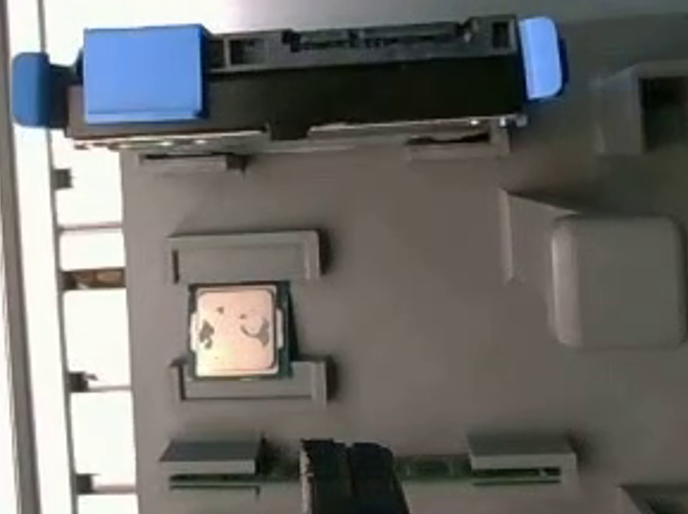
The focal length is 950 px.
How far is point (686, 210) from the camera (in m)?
0.339
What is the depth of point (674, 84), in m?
0.317
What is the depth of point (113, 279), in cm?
37.1
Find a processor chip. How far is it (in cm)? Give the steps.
Pixel: (234, 317)
Opposite edges: (189, 331), (284, 331)
Apparent size = 284 - 189 = 95 px
True size: about 3.5 cm
Distance from the camera = focal length * true size / apparent size = 950 * 3.5 / 95 = 35.0 cm
